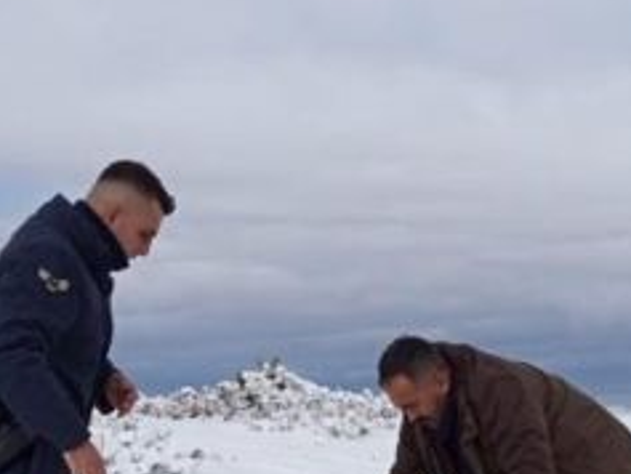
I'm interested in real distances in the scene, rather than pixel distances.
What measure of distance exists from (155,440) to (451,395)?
11.1 meters

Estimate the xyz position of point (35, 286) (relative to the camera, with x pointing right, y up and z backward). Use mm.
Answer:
(-938, -167, -5529)

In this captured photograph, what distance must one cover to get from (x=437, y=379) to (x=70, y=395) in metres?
1.33

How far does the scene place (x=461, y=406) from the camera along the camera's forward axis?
6.03 meters

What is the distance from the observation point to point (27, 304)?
5.50m

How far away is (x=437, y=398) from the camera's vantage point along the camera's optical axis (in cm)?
597

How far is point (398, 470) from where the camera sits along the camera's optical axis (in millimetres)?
6452

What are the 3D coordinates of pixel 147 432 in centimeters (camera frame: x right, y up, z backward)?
(-182, -214, -1784)

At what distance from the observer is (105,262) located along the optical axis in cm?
590

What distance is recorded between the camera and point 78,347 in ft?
19.1

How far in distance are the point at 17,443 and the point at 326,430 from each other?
15.7m

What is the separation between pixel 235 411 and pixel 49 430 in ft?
61.5

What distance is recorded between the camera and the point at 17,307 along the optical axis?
18.0 feet

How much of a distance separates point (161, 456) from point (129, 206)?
33.9 ft

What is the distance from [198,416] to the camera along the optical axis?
2233 centimetres

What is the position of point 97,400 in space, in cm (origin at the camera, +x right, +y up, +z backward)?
(-85, -64, -639)

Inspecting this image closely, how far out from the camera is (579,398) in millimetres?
6586
